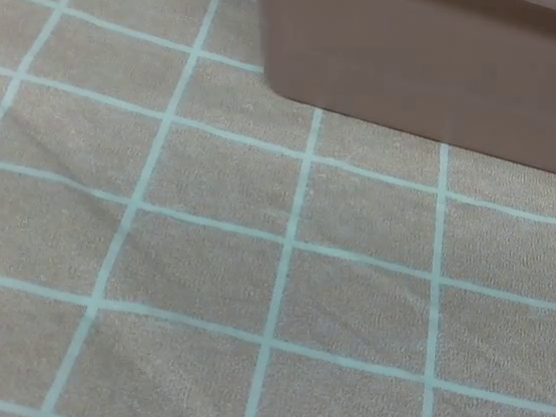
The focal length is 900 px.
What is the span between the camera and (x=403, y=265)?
28.6 centimetres

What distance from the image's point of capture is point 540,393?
26.1cm

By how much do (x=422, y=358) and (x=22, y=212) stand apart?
4.84 inches

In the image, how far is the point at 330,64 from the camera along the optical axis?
296 millimetres

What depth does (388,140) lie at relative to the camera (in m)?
0.322

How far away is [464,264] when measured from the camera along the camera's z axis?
0.952 ft

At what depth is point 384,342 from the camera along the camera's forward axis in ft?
0.865

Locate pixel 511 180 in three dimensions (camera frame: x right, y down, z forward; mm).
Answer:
(84, -10, 320)

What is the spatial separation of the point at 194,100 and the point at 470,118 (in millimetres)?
95

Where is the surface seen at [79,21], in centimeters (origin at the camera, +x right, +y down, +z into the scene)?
(-7.0, -6.6, 33.4)

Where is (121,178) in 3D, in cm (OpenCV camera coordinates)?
(-4.8, -0.9, 28.6)

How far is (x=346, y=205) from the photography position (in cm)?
29.9

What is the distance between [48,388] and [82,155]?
8.3 centimetres

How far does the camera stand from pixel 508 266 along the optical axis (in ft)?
0.962

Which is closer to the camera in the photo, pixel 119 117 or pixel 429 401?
pixel 429 401

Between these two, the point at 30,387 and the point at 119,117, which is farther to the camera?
the point at 119,117

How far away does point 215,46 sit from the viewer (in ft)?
1.119

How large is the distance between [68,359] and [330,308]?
7.5 centimetres

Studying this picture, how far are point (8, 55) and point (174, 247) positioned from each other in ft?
0.308

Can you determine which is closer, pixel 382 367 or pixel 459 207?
pixel 382 367

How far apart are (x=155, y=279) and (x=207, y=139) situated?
0.204ft
